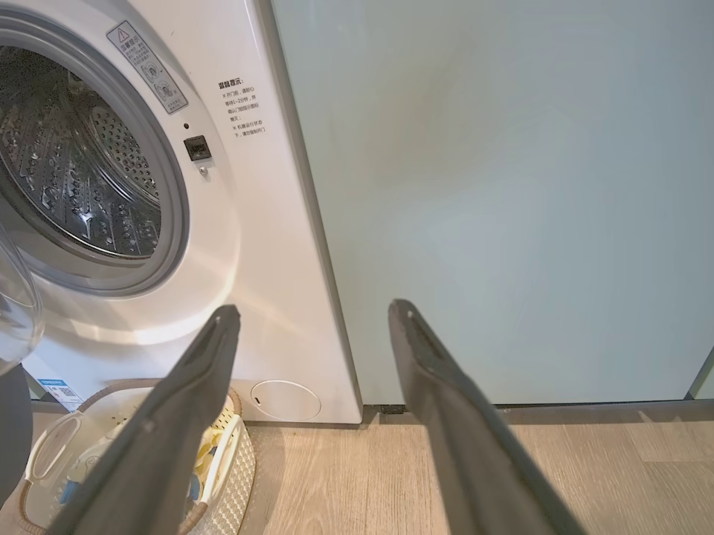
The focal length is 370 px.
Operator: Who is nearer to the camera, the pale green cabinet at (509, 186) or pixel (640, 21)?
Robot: Pixel (640, 21)
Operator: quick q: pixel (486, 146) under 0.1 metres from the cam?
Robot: No
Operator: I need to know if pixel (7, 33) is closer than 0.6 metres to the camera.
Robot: Yes
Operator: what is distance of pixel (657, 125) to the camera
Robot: 0.287 metres
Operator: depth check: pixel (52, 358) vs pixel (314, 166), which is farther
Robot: Pixel (52, 358)
